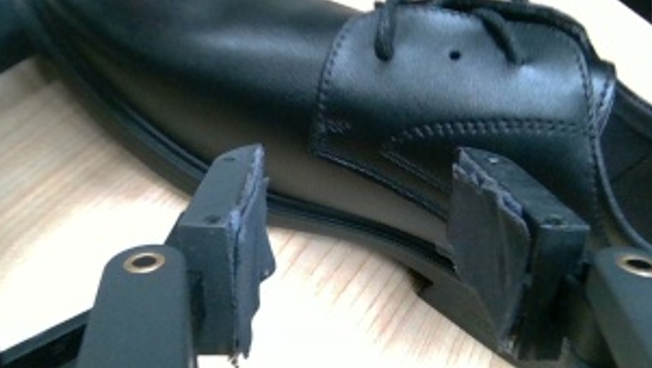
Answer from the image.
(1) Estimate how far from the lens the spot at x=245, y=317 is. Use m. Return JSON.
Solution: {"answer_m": 0.084}
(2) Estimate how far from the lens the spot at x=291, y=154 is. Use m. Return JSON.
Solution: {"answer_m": 0.157}
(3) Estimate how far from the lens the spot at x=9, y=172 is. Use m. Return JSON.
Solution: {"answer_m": 0.158}
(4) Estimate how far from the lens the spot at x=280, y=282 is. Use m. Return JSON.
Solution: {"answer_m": 0.174}
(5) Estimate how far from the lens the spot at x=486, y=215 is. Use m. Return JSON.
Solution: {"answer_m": 0.092}
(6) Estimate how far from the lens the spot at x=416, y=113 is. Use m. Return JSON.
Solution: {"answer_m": 0.137}
